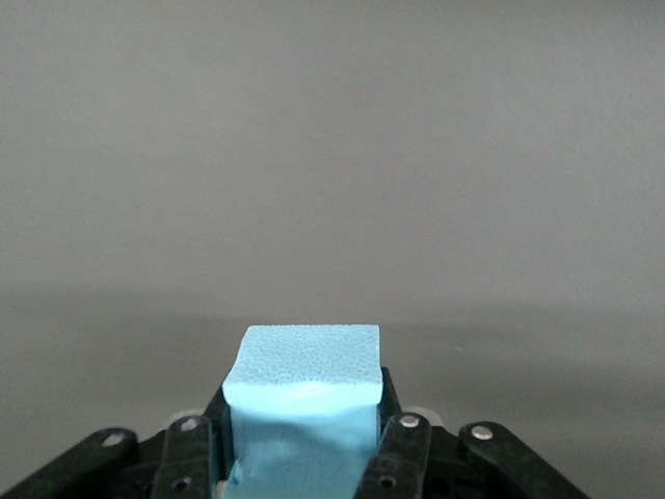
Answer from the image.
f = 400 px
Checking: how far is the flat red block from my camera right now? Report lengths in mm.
I don't see any flat red block in this image.

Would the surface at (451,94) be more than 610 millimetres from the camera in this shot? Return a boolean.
False

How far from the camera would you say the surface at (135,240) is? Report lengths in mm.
350 millimetres

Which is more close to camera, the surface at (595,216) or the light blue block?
The light blue block

